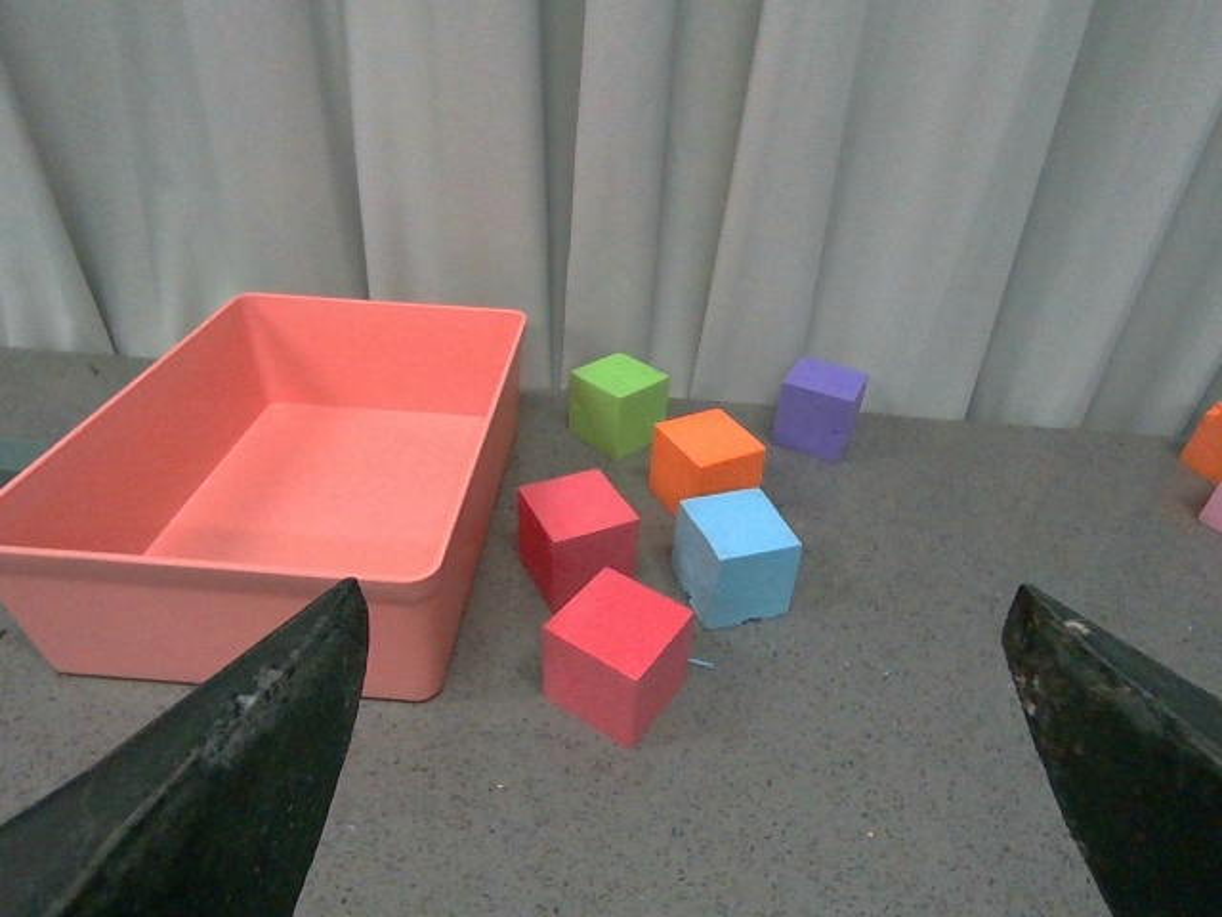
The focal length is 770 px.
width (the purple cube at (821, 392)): 7 cm
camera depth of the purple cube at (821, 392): 63 cm
